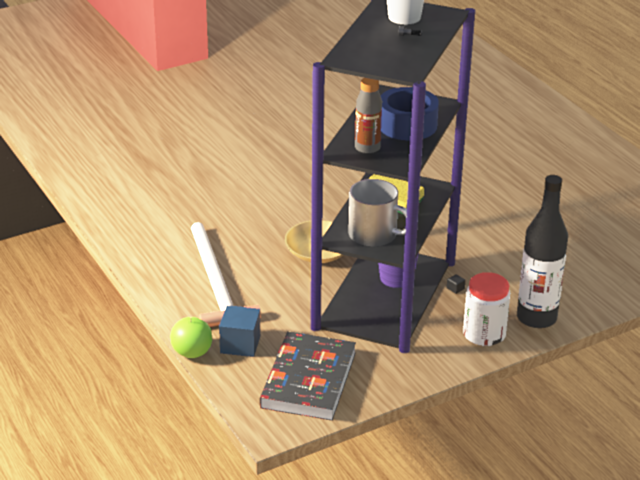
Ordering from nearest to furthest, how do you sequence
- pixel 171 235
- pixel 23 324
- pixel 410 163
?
pixel 410 163 < pixel 171 235 < pixel 23 324

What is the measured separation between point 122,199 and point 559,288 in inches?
36.93

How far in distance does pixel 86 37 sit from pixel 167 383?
89.7cm

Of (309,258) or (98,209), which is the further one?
(98,209)

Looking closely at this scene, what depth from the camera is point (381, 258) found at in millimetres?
2496

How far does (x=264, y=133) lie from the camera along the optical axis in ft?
10.506

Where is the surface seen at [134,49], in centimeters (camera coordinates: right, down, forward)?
(-45.6, -46.8, 352.5)

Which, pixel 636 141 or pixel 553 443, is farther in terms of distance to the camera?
pixel 636 141

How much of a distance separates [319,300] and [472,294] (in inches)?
10.81

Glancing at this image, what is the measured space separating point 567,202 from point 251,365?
831 mm

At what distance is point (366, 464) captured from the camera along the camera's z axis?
3.434m

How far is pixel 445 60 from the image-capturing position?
3496 mm

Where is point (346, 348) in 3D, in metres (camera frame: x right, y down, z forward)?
(0.047, 0.192, 2.546)

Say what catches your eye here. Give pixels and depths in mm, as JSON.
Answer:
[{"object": "bottle", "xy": [368, 117], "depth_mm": 2402}]

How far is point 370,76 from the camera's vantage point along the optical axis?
2299 mm

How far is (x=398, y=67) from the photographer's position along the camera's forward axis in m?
2.317

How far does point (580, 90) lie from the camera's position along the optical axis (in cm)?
495.7

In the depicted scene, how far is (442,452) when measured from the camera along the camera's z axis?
347.1 centimetres
